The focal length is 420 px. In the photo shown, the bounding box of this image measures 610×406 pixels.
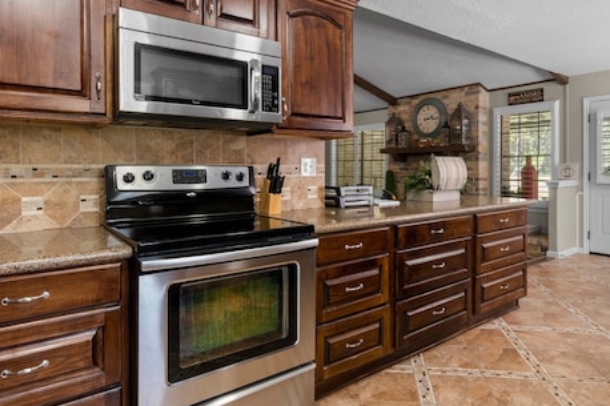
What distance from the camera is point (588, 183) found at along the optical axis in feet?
16.8

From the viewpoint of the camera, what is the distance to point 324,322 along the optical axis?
79.8 inches

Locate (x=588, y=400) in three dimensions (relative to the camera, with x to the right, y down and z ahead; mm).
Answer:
(1367, 946, 2045)

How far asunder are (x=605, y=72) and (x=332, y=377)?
5087 mm

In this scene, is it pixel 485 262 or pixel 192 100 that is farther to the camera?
pixel 485 262

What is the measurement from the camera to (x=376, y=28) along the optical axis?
4967 mm

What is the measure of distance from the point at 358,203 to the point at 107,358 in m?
1.68

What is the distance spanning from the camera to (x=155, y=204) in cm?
199

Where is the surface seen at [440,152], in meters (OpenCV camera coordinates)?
(2.04, -0.77, 6.25)

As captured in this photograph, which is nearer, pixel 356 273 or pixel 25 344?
pixel 25 344

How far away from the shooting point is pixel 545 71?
5225 mm

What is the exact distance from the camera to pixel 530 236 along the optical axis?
18.5 ft

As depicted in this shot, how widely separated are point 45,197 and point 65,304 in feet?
2.28

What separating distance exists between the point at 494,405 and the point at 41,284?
6.42 feet

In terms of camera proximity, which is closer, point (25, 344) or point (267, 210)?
point (25, 344)

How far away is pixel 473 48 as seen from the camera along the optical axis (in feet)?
16.6

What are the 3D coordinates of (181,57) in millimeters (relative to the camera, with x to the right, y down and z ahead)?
(-512, -610, 1766)

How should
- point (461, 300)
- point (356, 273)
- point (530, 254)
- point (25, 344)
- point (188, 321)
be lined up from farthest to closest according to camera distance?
point (530, 254) > point (461, 300) > point (356, 273) > point (188, 321) > point (25, 344)

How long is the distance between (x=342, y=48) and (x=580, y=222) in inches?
179

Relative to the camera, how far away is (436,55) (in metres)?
5.42

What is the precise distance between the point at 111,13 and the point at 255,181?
106cm

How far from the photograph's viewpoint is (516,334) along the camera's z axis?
2.83 meters

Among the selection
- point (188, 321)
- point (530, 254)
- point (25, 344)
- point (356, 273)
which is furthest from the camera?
point (530, 254)
